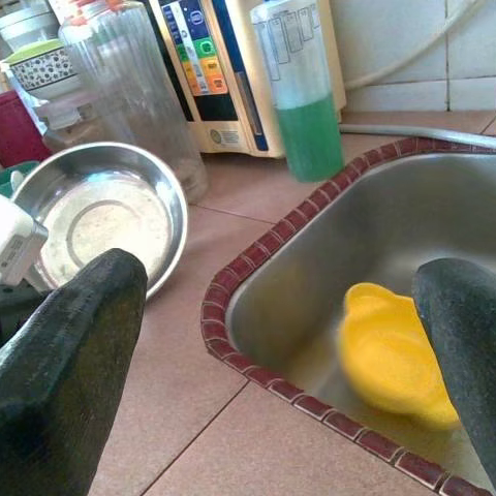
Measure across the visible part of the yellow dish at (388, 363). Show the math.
Physical size ≈ 12.8 cm
Edges: (357, 285), (411, 418)
Size in the image = √((411 - 357)² + (418 - 285)²) = 144 px
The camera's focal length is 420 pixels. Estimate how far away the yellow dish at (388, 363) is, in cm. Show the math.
Distance from the camera = focal length × physical size / size in the image = 420 × 12.8 / 144 = 37.3 cm
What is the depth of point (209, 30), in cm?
42.0
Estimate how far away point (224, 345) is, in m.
0.283
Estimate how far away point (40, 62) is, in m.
0.439
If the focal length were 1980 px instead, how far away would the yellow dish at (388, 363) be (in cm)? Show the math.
Distance from the camera = focal length × physical size / size in the image = 1980 × 12.8 / 144 = 176.0 cm
